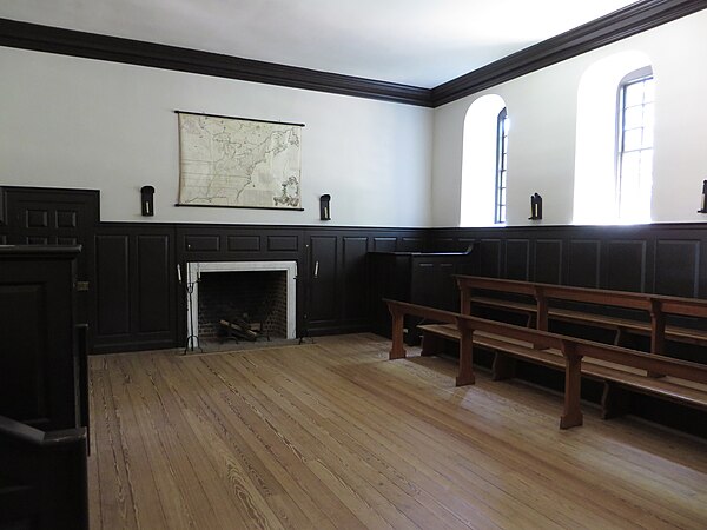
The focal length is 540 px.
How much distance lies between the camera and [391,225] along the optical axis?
7082 mm

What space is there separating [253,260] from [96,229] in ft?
5.48

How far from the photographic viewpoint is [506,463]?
3012 millimetres

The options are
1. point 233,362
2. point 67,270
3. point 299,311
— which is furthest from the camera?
point 299,311

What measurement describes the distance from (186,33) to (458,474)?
4677 mm

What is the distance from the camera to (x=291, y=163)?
636cm

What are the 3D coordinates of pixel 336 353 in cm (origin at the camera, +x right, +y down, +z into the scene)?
(-18, 94, 569)

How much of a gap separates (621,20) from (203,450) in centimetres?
480

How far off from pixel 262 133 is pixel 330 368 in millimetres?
2832

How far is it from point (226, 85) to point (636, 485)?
534 centimetres

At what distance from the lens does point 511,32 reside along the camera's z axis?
17.0 feet

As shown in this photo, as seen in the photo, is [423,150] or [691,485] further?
[423,150]

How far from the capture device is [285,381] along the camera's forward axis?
4.64 meters

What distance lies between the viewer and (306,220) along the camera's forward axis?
21.3 feet

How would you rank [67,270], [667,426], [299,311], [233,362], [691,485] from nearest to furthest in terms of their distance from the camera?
[67,270], [691,485], [667,426], [233,362], [299,311]

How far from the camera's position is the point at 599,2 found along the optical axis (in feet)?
14.7

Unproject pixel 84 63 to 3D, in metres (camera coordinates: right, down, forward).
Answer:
(-2.67, -2.01, 5.35)

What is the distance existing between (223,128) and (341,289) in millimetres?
2350

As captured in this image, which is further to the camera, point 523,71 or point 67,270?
point 523,71

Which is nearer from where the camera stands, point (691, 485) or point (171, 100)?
point (691, 485)

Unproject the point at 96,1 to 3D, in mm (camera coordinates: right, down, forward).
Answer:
(-2179, -2229, 4562)

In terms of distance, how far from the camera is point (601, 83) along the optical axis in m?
5.21

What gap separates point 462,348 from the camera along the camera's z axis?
4.52 meters
